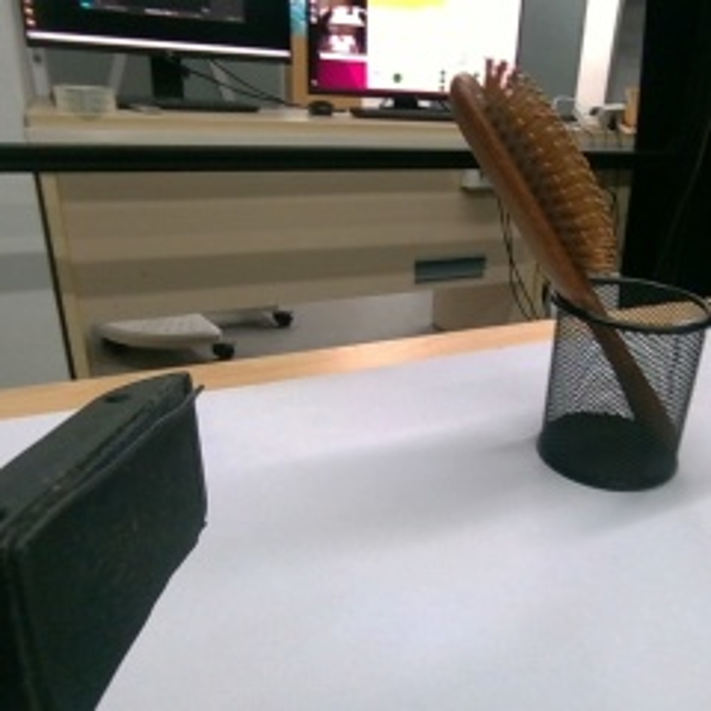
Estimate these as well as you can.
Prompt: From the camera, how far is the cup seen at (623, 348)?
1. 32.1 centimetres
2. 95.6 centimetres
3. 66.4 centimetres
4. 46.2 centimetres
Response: 1

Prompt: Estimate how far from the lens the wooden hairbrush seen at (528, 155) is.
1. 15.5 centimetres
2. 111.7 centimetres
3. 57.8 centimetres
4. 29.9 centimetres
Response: 4

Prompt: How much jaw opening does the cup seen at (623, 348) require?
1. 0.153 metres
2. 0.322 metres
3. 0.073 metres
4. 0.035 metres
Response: 3

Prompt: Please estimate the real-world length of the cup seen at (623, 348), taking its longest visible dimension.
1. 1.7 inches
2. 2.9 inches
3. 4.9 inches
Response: 3

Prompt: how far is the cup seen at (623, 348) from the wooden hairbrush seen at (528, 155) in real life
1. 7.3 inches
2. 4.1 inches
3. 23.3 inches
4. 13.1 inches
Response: 2

